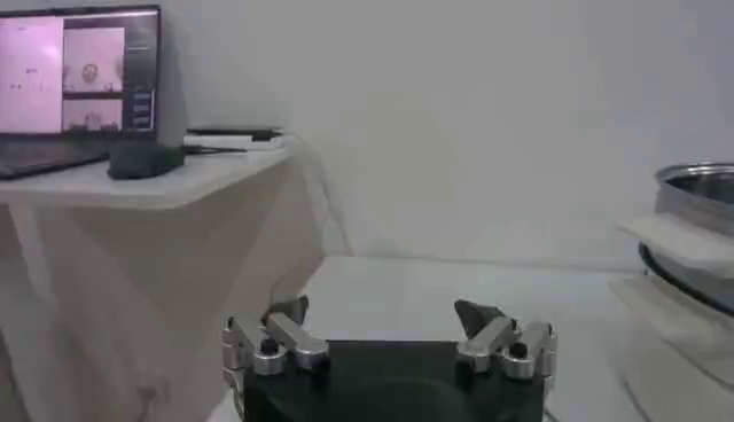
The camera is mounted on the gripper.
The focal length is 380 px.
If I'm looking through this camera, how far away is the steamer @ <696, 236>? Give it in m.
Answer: 0.268 m.
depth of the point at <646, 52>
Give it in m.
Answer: 0.542 m.
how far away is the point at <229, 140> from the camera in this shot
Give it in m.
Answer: 0.623 m.
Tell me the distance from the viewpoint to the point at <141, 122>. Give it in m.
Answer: 0.684 m.
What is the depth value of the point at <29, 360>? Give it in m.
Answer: 0.794 m.
